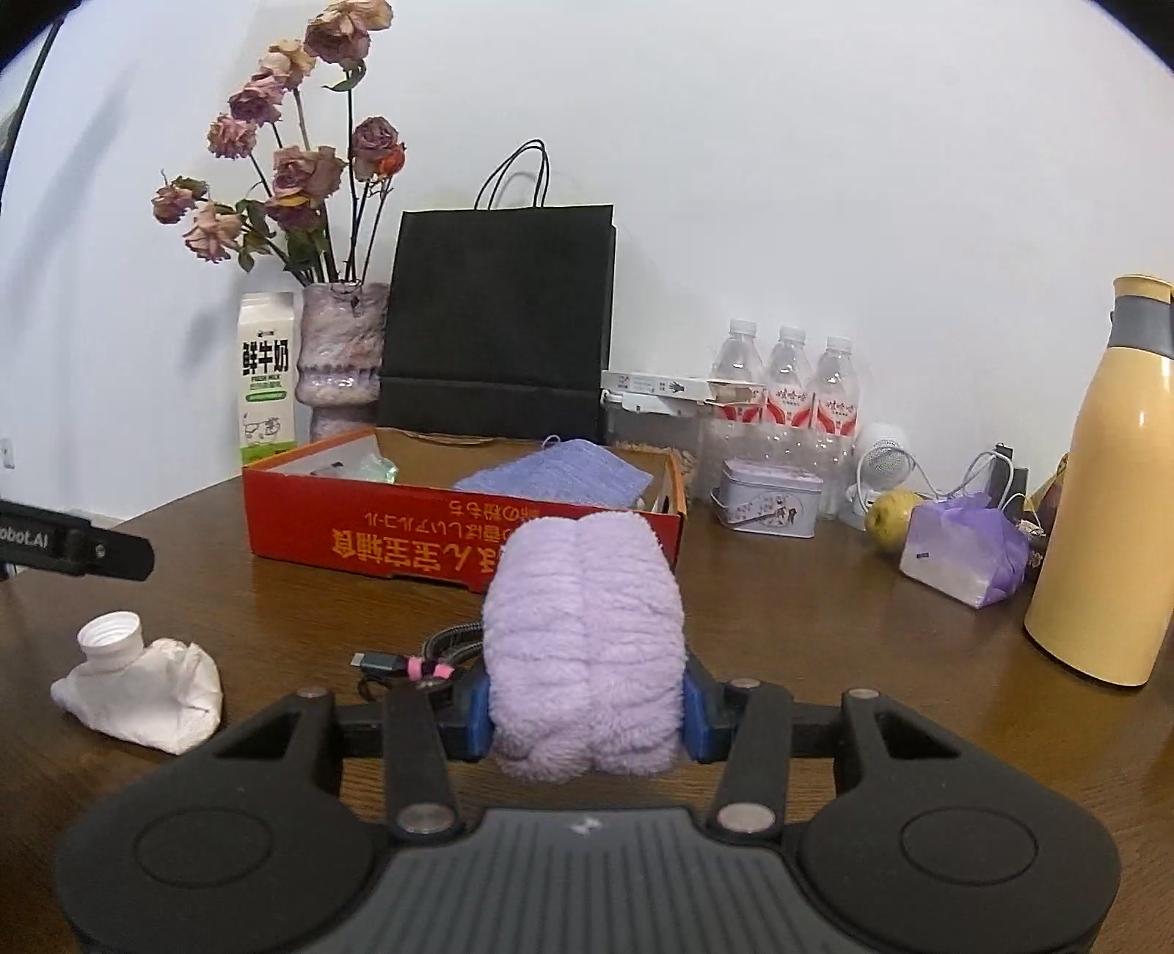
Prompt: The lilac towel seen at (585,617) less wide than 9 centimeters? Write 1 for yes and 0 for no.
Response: 1

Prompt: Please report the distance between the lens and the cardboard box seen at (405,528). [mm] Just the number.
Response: 348

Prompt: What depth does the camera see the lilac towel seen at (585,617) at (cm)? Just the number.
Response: 11.7

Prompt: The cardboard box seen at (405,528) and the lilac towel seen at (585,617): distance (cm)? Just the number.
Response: 26.2

